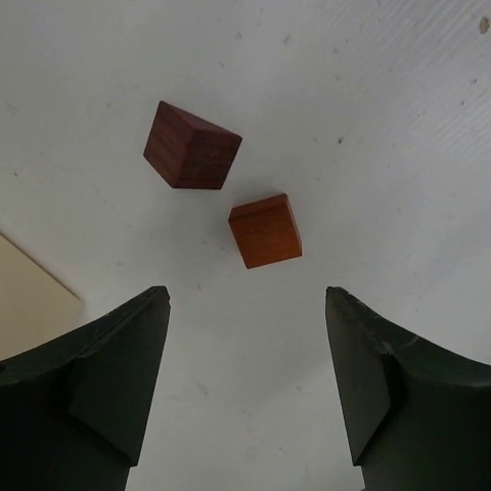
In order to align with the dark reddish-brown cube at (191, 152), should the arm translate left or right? Left
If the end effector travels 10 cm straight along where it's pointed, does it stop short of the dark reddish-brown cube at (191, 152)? No
